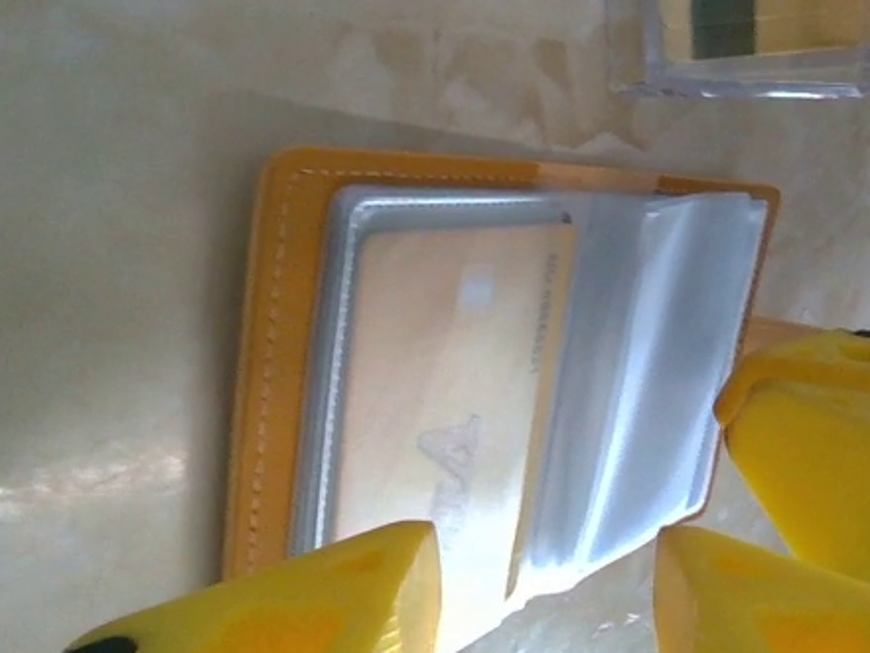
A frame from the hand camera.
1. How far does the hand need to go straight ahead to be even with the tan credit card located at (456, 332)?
4.8 cm
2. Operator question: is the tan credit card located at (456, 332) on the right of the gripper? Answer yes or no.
No
